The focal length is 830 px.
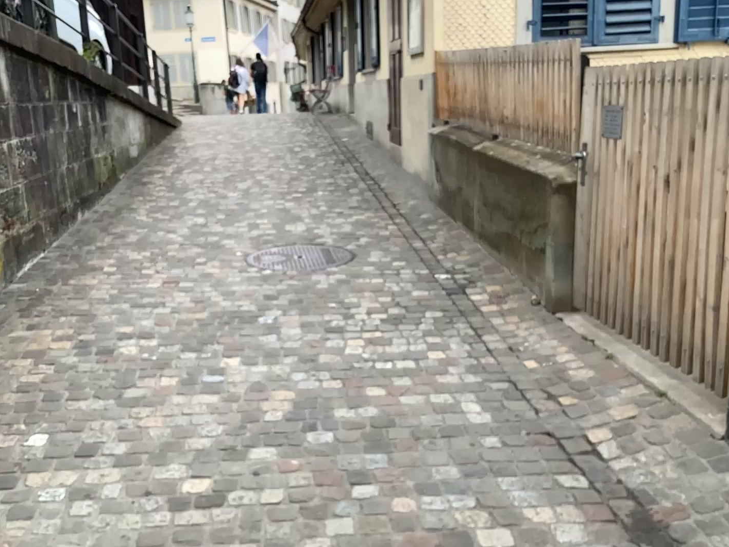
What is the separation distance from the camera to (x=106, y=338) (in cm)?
402

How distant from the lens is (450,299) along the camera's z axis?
185 inches

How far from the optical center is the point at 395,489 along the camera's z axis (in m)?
2.67

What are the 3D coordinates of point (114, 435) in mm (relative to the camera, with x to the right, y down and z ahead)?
(-918, 593, 3002)

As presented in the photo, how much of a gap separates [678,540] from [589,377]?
1200mm

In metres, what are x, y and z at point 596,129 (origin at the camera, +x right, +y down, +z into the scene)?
(1.08, -0.67, 3.92)

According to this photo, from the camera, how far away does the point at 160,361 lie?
3731mm

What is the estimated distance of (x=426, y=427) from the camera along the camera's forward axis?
3.13m

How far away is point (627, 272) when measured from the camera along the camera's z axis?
3.68m

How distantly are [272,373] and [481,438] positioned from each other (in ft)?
3.39

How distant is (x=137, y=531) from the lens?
240 centimetres

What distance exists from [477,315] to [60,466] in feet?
7.74

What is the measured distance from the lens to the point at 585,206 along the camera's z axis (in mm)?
4080

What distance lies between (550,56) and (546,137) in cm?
42

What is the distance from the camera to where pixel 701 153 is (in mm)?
3033

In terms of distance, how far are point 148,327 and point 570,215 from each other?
2186mm

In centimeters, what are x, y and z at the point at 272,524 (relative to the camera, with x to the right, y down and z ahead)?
(-28, 75, 246)
